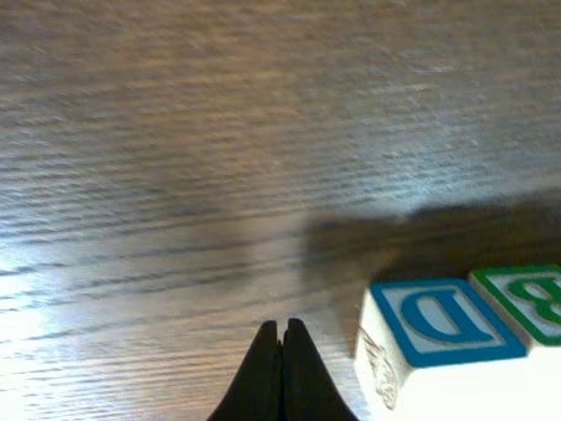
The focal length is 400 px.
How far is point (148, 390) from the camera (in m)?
0.117
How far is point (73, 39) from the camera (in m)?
0.076
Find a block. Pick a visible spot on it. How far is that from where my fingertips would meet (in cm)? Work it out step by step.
Where the fingertips would meet: pixel (282, 341), depth ≈ 9.5 cm
Block: pixel (441, 350), depth ≈ 8.8 cm
Forward = object depth − fingertip depth = 8.8 − 9.5 = -0.7 cm
Right of the fingertips ≈ 3.5 cm
Down from the fingertips ≈ 0.0 cm
Straight-line distance = √(forward² + right² + down²) = √((-0.7)² + 3.5² + 0.0²) = 3.6 cm
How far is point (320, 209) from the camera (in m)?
0.099
